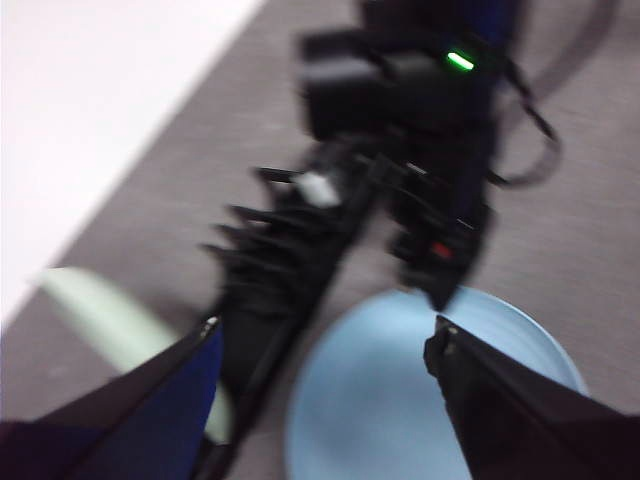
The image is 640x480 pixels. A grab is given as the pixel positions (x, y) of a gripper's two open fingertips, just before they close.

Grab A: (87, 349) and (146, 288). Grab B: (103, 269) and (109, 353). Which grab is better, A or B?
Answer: A

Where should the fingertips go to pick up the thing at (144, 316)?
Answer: [[87, 346], [139, 285]]

